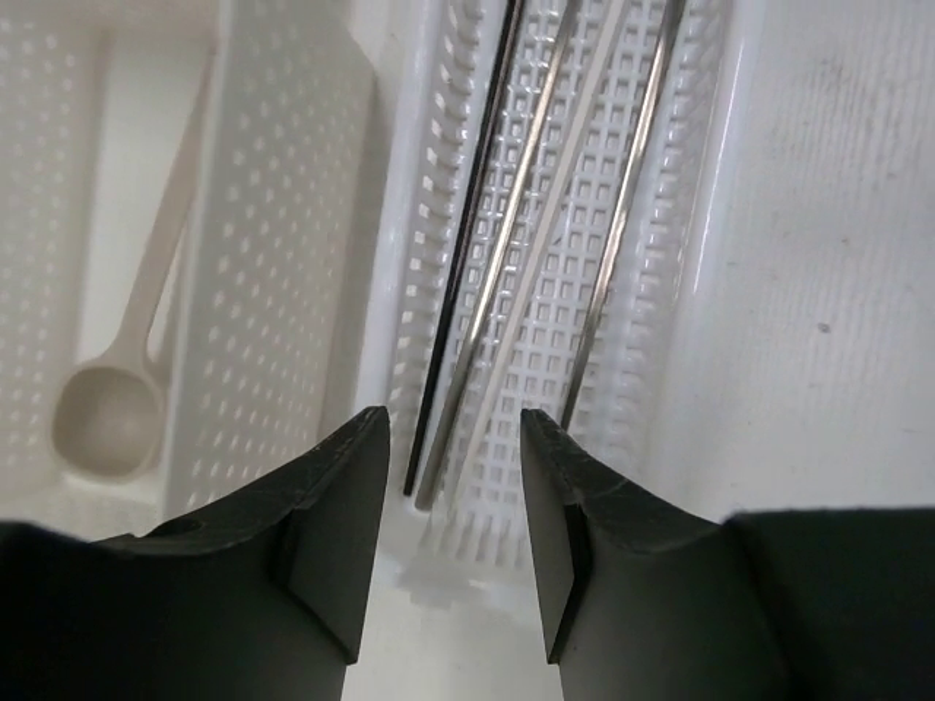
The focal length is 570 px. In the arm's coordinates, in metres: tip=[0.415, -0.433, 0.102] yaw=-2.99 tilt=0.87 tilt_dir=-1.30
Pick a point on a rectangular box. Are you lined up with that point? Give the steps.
Rectangular box: at (278, 263)
Spot straight below the gripper: (483, 395)
Offset right in the image ≈ -0.055 m
Offset up in the image ≈ 0.045 m
Image right, in the arm's axes = (cos(yaw), sin(yaw)) = (cos(-2.99), sin(-2.99)) = (-0.989, -0.151)
Image up, in the arm's axes = (-sin(yaw), cos(yaw)) = (0.151, -0.989)
Move = offset right × image right + offset up × image up = -0.055 × (-0.989, -0.151) + 0.045 × (0.151, -0.989) = (0.061, -0.036) m
Target = tip + move = (0.415, -0.433) + (0.061, -0.036) = (0.476, -0.469) m
Distance to move = √(0.061² + (-0.036)²) = 0.071 m
Lined up (within 0.02 m)? 0.071 ≥ 0.02, so no
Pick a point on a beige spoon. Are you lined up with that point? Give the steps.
Beige spoon: at (110, 416)
Spot straight below the gripper: (483, 395)
Offset right in the image ≈ -0.148 m
Offset up in the image ≈ -0.008 m
Image right, in the arm's axes = (cos(yaw), sin(yaw)) = (cos(-2.99), sin(-2.99)) = (-0.989, -0.151)
Image up, in the arm's axes = (-sin(yaw), cos(yaw)) = (0.151, -0.989)
Move = offset right × image right + offset up × image up = -0.148 × (-0.989, -0.151) + (-0.008) × (0.151, -0.989) = (0.145, 0.030) m
Target = tip + move = (0.415, -0.433) + (0.145, 0.030) = (0.560, -0.403) m
Distance to move = √(0.145² + 0.030²) = 0.148 m
Lined up (within 0.02 m)? 0.148 ≥ 0.02, so no
